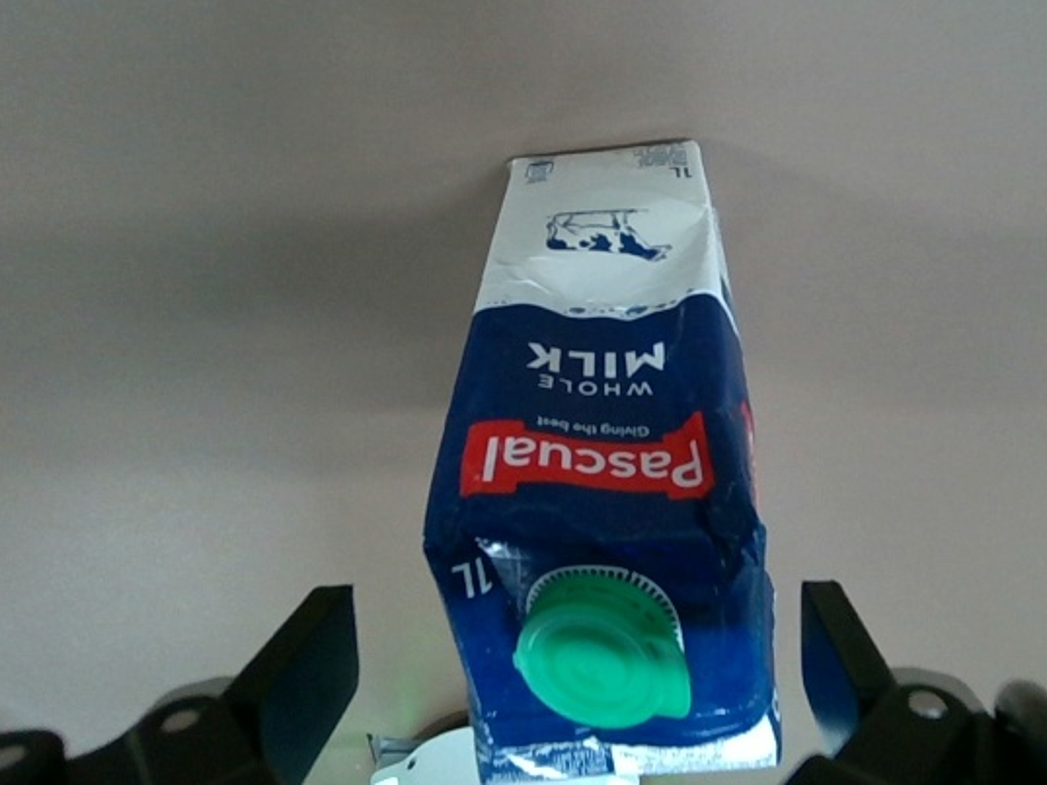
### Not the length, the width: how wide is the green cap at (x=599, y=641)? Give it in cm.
~3.2 centimetres

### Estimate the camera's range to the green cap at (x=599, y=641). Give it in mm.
~141 millimetres

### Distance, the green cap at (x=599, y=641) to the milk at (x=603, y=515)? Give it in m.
~0.023 metres

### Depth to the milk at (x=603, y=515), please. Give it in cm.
~14.9 centimetres

